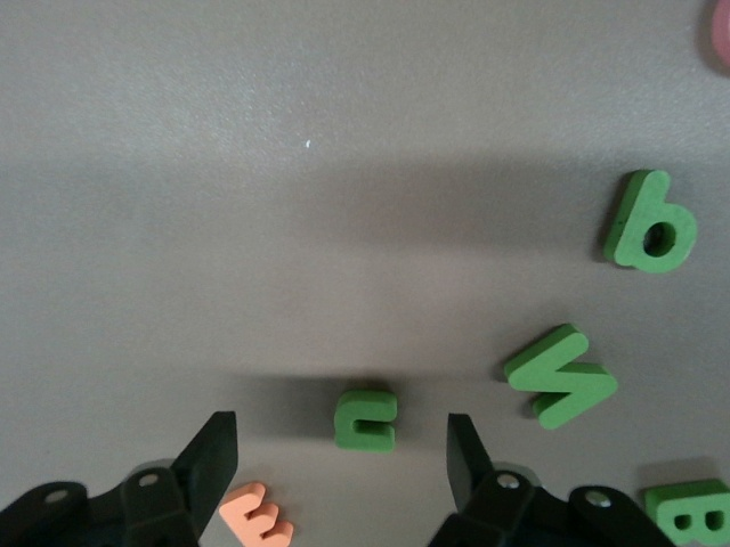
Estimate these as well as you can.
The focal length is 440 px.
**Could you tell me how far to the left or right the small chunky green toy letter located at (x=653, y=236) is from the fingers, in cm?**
11.0 cm to the right

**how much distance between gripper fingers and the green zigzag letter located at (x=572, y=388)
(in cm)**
8.8 cm

